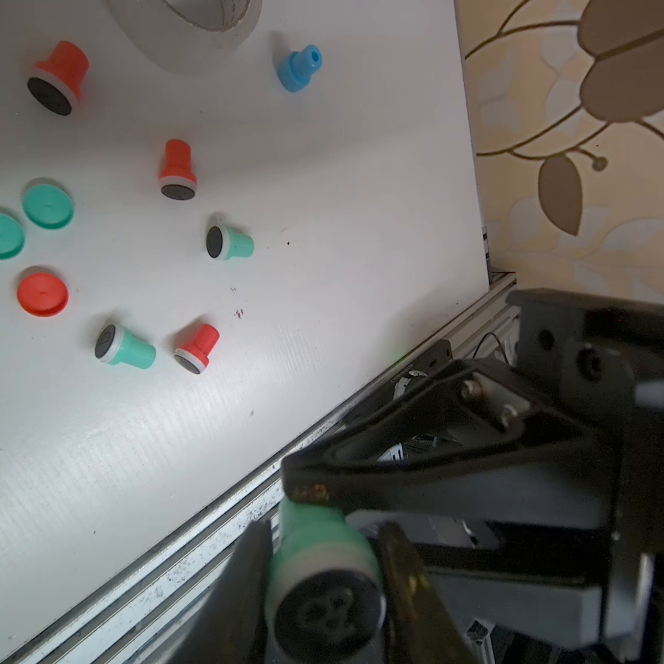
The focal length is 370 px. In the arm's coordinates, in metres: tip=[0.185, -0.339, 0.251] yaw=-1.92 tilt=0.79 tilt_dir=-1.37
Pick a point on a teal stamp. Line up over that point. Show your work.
Teal stamp: pixel (316, 551)
Spot straight below the gripper: (118, 381)
Error right in the picture ≈ -0.013 m, ignoring height (the point only appears right of the landing spot because of the viewpoint)
Error up in the picture ≈ 0.010 m, ignoring height (the point only appears below the landing spot because of the viewpoint)
Picture right, in the arm's axes = (cos(yaw), sin(yaw)) = (cos(-1.92), sin(-1.92)) = (-0.342, -0.940)
Picture up, in the arm's axes = (-sin(yaw), cos(yaw)) = (0.940, -0.342)
Move = error right × picture right + error up × picture up = -0.013 × (-0.342, -0.940) + 0.010 × (0.940, -0.342) = (0.014, 0.009) m
New position = tip + move = (0.185, -0.339) + (0.014, 0.009) = (0.199, -0.330) m
Distance to move = √(0.014² + 0.009²) = 0.017 m
Lined up before moving (within 0.02 m)? 0.017 < 0.02, so yes
